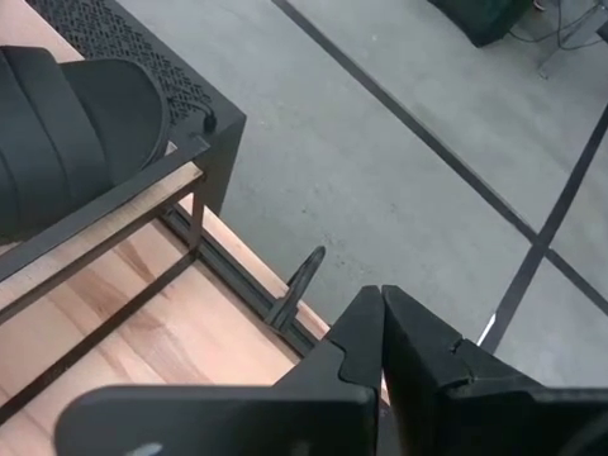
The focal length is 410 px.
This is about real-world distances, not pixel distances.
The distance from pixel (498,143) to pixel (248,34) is 1.28 m.
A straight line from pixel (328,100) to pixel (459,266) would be 0.88 m long.
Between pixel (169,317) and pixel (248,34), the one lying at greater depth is pixel (248,34).
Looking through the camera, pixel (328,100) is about 1.76 m away.
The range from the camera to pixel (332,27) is 1.98 m.
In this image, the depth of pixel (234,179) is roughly 1.46 m.
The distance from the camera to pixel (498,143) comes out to 1.97 m.
